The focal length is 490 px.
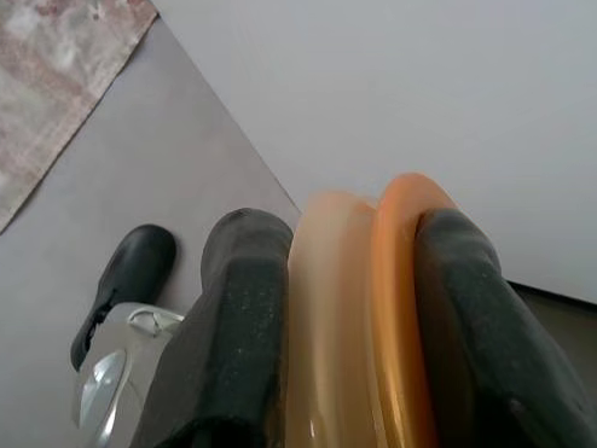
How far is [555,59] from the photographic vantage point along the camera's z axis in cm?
20.3

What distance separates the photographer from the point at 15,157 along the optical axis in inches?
22.64

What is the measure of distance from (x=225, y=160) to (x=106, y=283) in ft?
0.700

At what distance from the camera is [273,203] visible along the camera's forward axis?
2.226ft

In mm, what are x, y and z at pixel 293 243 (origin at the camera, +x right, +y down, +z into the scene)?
(-1, 4, 94)

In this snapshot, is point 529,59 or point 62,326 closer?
point 529,59

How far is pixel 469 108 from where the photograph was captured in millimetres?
268

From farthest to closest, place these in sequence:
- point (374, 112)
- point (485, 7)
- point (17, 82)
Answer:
point (17, 82) → point (374, 112) → point (485, 7)

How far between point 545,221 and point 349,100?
0.164 meters

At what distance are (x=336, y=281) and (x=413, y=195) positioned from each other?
2.9 cm

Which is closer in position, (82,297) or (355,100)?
(355,100)

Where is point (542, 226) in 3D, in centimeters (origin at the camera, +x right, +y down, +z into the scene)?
(14.8, 0.2, 29.1)

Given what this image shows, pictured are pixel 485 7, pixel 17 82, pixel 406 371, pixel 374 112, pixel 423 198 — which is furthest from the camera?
pixel 17 82

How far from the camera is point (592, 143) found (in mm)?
218

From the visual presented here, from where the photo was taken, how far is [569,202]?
0.845 ft

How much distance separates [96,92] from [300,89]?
0.300m

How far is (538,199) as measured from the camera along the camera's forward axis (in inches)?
10.90

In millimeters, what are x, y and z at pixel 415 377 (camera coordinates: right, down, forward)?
(17, 22, 69)

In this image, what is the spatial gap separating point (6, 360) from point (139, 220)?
0.741 feet

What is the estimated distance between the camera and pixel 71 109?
0.587 metres

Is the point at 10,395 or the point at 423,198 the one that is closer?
the point at 423,198

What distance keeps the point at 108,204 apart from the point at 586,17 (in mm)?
556

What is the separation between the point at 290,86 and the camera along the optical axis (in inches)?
17.15
